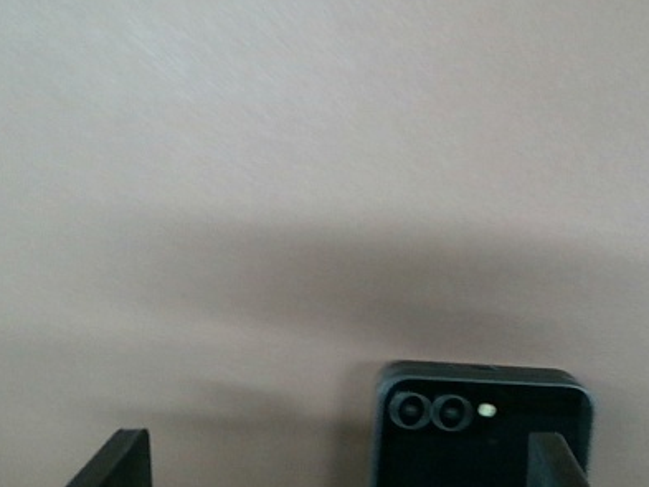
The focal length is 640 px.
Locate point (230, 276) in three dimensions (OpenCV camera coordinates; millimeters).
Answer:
(-30, 10, 209)

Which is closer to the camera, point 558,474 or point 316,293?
point 558,474

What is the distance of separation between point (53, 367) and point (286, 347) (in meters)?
0.074

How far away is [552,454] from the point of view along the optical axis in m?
0.133

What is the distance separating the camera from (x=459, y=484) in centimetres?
19.5

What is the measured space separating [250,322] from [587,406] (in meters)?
0.109

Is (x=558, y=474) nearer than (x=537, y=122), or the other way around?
(x=558, y=474)

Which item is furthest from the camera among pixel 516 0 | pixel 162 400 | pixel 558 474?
pixel 162 400

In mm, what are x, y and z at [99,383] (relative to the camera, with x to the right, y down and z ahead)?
(-72, 45, 215)

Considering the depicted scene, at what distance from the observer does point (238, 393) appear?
21.5 centimetres

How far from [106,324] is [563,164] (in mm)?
156

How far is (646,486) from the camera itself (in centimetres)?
21.9

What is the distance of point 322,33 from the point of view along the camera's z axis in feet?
0.648

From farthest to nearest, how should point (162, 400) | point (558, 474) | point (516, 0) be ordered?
1. point (162, 400)
2. point (516, 0)
3. point (558, 474)

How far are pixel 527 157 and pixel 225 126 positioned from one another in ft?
0.320

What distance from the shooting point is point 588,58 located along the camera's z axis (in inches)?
7.78

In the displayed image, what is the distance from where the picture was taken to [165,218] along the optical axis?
20.7cm

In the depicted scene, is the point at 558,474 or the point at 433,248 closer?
the point at 558,474

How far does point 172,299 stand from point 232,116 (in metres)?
0.061

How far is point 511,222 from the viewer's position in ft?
0.676

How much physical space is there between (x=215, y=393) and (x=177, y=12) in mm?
122

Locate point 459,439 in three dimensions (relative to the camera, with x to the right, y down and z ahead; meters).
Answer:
(0.041, 0.059, 0.193)

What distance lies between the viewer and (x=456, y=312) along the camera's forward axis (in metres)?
0.211
